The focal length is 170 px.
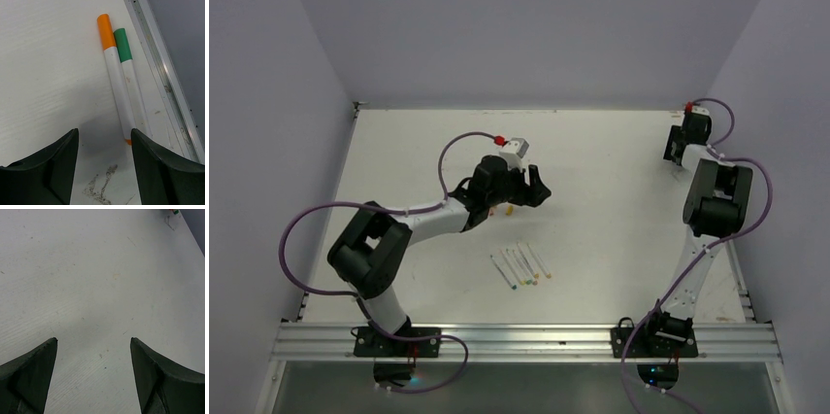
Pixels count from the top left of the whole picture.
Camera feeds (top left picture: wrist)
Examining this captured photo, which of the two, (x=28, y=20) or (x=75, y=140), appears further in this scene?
(x=28, y=20)

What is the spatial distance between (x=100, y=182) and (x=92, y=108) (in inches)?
2.89

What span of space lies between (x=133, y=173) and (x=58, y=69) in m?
0.13

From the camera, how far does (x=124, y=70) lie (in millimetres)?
159

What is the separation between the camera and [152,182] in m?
0.08

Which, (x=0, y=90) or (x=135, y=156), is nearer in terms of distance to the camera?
(x=135, y=156)

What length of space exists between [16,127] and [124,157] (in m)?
0.11

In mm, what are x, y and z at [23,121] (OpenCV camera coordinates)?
(-72, 17, 154)

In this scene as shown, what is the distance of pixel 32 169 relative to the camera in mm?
61

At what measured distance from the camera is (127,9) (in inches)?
6.65

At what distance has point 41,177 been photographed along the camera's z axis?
6.4 cm

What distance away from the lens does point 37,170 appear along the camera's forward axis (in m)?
0.06

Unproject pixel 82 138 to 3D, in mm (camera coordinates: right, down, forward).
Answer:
(-18, 35, 160)

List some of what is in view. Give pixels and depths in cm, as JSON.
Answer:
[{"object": "orange cap", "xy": [106, 32], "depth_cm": 15.6}, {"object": "metal rail", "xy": [166, 85], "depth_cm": 19.6}, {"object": "green cap", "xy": [122, 45], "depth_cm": 15.7}, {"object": "orange pen", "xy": [117, 90], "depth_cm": 16.1}, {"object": "green pen", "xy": [137, 100], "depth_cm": 16.1}]

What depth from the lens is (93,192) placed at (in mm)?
162

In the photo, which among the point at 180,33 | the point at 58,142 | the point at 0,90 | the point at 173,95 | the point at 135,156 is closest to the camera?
the point at 58,142

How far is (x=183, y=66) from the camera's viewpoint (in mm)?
189

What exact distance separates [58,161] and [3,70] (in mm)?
111
